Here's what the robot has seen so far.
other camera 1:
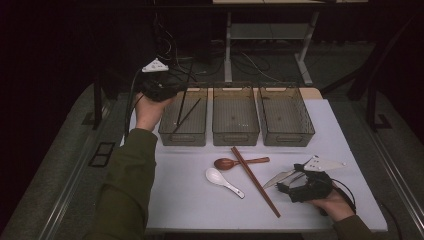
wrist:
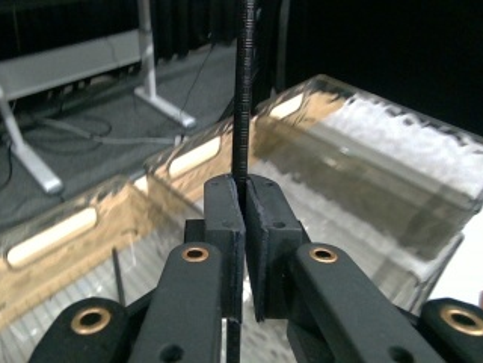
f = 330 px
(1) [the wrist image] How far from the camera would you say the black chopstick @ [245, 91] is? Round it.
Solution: Looks like 11 centimetres.
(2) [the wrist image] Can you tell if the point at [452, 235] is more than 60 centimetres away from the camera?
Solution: No.
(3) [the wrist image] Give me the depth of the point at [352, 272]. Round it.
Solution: Roughly 7 centimetres.
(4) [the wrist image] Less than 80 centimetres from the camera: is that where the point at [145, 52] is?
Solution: No.
